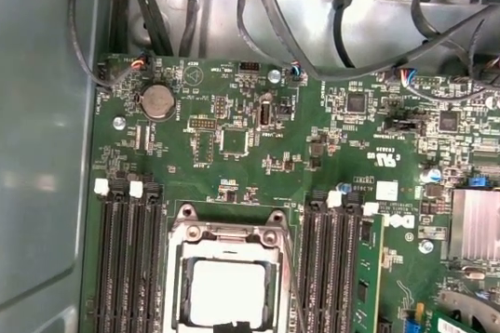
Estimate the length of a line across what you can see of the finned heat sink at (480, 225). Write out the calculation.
Actual size ≈ 4.1 cm
Edges: (479, 259), (482, 190)
Apparent size = √((482 − 479)² + (259 − 190)²) = 69 px
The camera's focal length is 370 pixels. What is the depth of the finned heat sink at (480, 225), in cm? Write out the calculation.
Distance from the camera = focal length × actual size / apparent size = 370 × 4.1 / 69 = 22.0 cm
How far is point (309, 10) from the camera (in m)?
0.244
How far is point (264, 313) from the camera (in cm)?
22.5
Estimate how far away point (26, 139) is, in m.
0.159
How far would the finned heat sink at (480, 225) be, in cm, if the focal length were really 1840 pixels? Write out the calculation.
Distance from the camera = focal length × actual size / apparent size = 1840 × 4.1 / 69 = 109.3 cm
